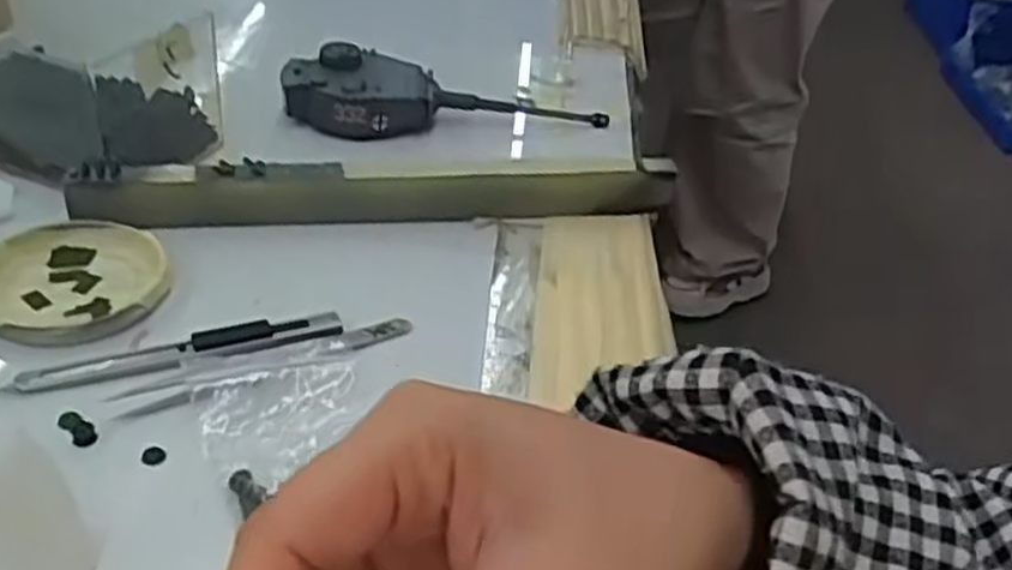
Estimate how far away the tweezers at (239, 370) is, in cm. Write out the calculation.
Edges: (106, 408), (410, 321)
Actual size parallel to the image plane ≈ 12.7 cm
Size in pixels = √((410 - 106)² + (408 - 321)²) = 316 px
Focal length ≈ 930 px
Depth = focal length · actual size / size in pixels = 930 · 12.7 / 316 = 37.4 cm
